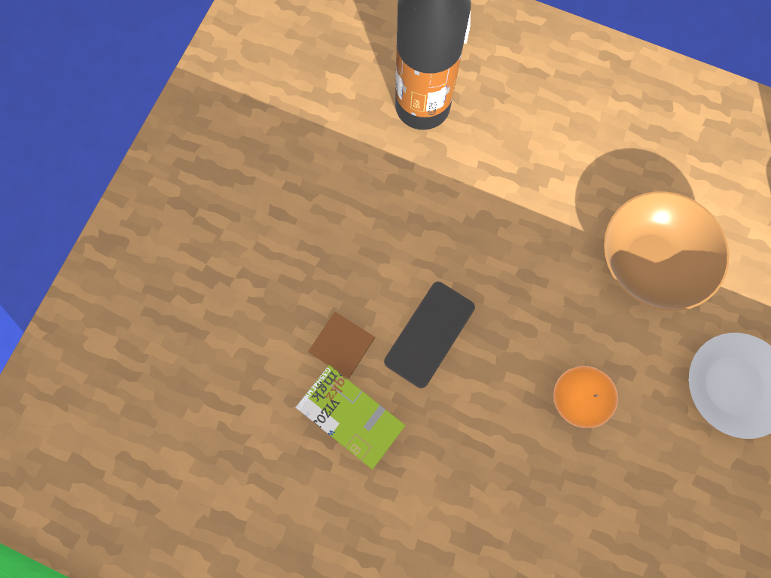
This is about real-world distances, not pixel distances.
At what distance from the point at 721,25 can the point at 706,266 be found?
4.511 feet

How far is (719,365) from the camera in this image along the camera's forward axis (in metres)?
0.84

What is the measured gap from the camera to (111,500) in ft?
2.65

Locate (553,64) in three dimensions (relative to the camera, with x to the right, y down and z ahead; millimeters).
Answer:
(271, -361, 950)

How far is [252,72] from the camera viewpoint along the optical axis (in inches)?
37.35

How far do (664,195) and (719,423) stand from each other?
0.33m

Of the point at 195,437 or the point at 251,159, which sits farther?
the point at 251,159

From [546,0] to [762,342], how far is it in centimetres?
140.9

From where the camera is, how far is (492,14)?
3.183ft

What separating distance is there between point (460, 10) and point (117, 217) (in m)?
0.58

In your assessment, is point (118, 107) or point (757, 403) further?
point (118, 107)

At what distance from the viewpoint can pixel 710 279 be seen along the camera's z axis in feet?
2.75

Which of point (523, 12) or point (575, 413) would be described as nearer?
point (575, 413)

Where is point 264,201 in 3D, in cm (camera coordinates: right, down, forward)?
(-18.4, -13.4, 90.2)

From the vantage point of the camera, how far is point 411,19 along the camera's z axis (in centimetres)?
69.5

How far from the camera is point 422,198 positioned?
90.2 cm

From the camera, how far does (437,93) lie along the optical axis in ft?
2.71

